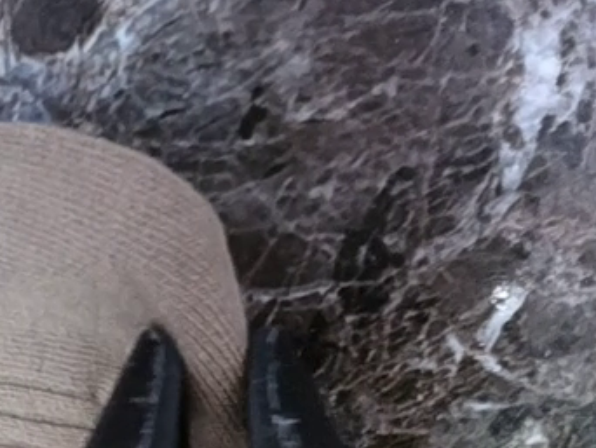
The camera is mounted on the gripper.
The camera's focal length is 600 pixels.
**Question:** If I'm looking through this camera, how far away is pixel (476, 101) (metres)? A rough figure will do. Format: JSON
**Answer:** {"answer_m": 0.09}

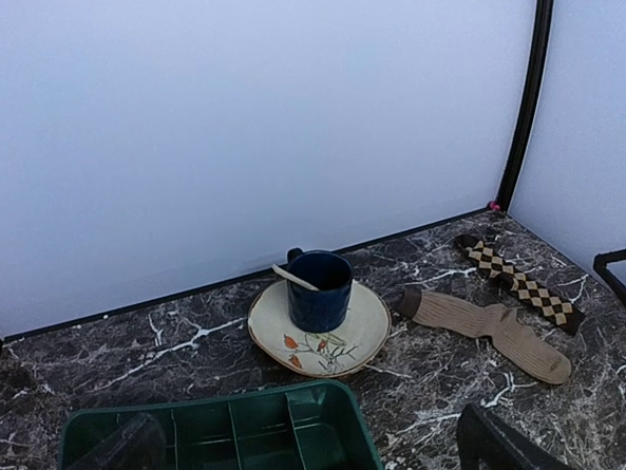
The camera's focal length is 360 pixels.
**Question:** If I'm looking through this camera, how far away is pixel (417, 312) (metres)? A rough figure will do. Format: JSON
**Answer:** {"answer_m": 0.54}

